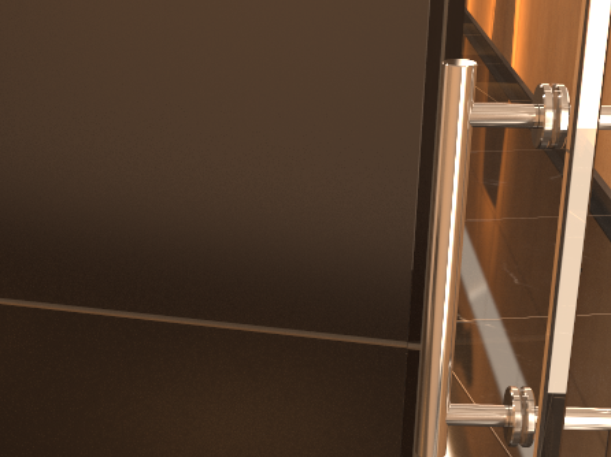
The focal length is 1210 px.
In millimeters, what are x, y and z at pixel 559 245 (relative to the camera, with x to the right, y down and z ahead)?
(174, 12, 845)

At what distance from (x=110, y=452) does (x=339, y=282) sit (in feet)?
1.65

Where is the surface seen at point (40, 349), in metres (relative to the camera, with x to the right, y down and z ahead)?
(-0.43, 0.20, 1.95)

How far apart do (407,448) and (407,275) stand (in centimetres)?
25

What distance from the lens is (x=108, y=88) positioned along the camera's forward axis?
5.84 ft

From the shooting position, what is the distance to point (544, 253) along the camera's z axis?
88 centimetres

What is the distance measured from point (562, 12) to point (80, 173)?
1119mm

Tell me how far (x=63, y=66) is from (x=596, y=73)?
113 cm

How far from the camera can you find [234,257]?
6.02ft

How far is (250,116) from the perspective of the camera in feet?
5.77

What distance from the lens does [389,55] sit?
1.69m

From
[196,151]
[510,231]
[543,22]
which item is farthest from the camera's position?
[196,151]

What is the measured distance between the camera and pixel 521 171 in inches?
38.5

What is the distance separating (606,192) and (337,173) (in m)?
4.06

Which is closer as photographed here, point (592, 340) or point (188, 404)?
point (188, 404)

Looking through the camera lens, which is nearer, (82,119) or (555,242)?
(555,242)

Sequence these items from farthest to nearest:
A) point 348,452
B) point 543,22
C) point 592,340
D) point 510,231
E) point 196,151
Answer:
point 592,340
point 348,452
point 196,151
point 510,231
point 543,22

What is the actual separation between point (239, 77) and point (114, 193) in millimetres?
272

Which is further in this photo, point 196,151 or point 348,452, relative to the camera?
point 348,452

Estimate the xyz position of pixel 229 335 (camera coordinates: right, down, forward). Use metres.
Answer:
(-0.12, 0.17, 1.88)

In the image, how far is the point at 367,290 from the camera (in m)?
1.82

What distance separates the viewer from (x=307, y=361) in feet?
6.14

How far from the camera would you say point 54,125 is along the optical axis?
71.5 inches
